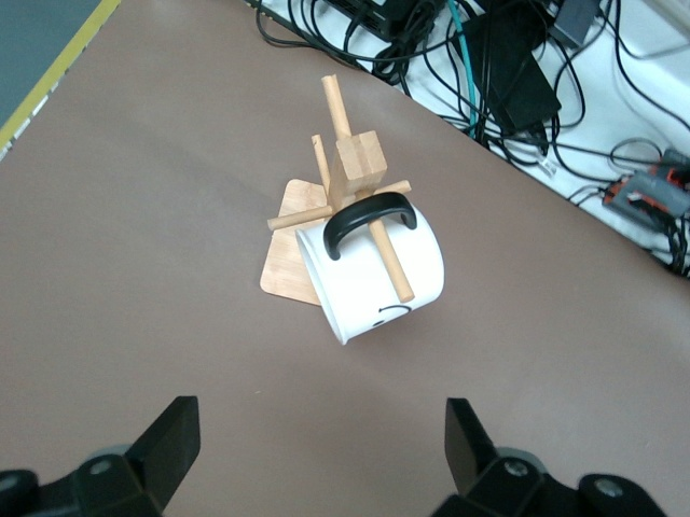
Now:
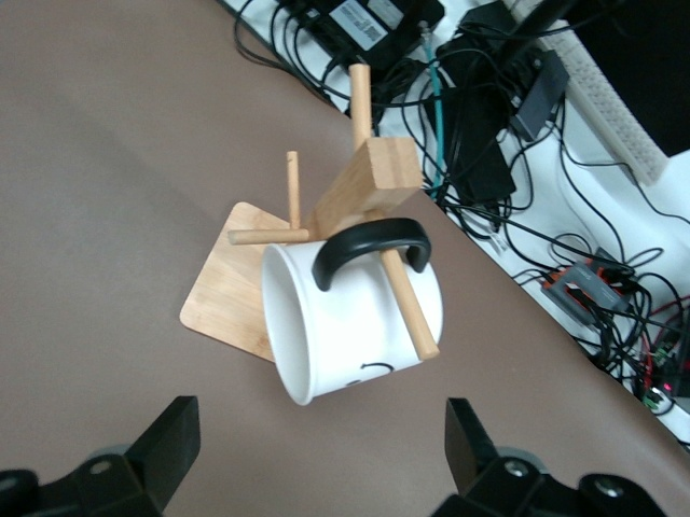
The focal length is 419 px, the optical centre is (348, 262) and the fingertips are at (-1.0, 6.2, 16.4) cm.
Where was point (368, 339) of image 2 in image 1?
[376, 288]
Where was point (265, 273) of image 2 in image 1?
[303, 247]
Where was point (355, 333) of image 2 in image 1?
[365, 286]
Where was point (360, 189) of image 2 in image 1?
[342, 179]
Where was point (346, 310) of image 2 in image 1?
[354, 270]
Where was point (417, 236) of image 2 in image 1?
[398, 205]
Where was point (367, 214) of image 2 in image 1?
[356, 195]
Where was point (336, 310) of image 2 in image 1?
[347, 272]
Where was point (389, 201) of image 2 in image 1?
[369, 183]
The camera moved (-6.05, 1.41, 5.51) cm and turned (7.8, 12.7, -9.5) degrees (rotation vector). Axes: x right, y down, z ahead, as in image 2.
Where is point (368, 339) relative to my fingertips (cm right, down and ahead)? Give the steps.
Same point in image 1: (376, 288)
Lens distortion: small
Without the rotation = (376, 288) rotated by (-7.8, -12.7, 9.5) degrees = (273, 343)
Disparity in x = 273 - 368 = -95 px
Pixels from centre = 273 - 348 = -75 px
Depth = (focal length × move right - pixels from centre × move ahead) / disparity = (419 × (-6.05) - (-75) × 5.51) / (-95) = (-2534.95 - (-413.25)) / (-95) = -2121.7 / (-95) = 22.3 cm
Right of the camera = (x - centre x) × depth / focal length = (368 - 348) × 22.3 / 419 = 1.1 cm
Down from the camera = (y - centre y) × depth / focal length = (339 - 262) × 22.3 / 419 = 4.1 cm
From the fingertips = (right, down, depth) - fingertips = (1.1, 4.1, 22.3) - (-1.0, 6.2, 16.4) = (2.1, -2.1, 5.9) cm
Between the fingers? no
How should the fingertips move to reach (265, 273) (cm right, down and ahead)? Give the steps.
Same point in image 1: (303, 247)
Lens distortion: small
Without the rotation = (303, 247) rotated by (-7.8, -12.7, 9.5) degrees = (204, 289)
Disparity in x = 204 - 265 = -61 px
Pixels from centre = 204 - 348 = -144 px
Depth = (focal length × move right - pixels from centre × move ahead) / disparity = (419 × (-6.05) - (-144) × 5.51) / (-61) = (-2534.95 - (-793.44)) / (-61) = -1741.51 / (-61) = 28.5 cm
Right of the camera = (x - centre x) × depth / focal length = (265 - 348) × 28.5 / 419 = -5.6 cm
Down from the camera = (y - centre y) × depth / focal length = (273 - 262) × 28.5 / 419 = 0.7 cm
From the fingertips = (right, down, depth) - fingertips = (-5.6, 0.7, 28.5) - (-1.0, 6.2, 16.4) = (-4.6, -5.5, 12.1) cm
Between the fingers? no
